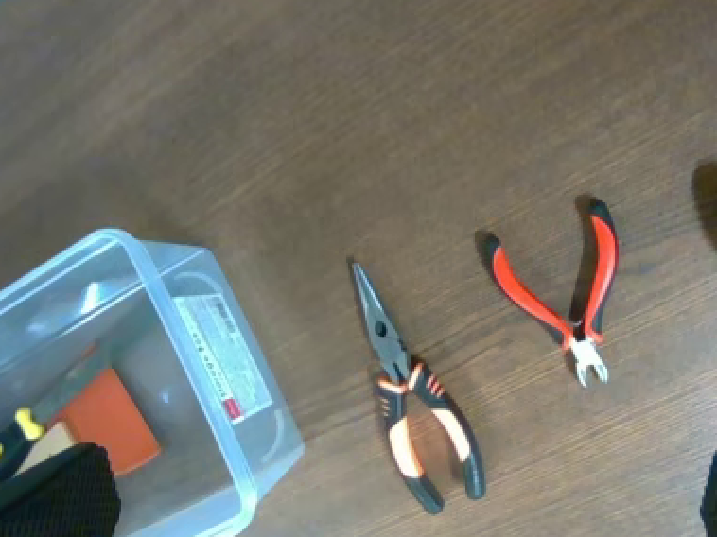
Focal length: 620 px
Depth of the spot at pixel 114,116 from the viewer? about 46.9 cm
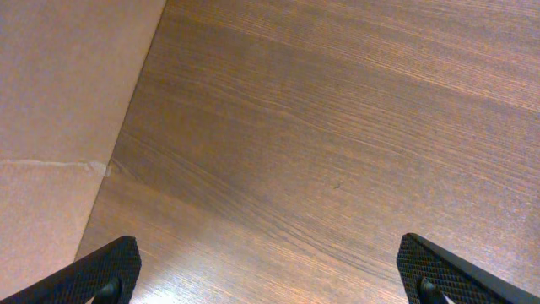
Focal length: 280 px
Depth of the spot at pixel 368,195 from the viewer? about 37.0 cm
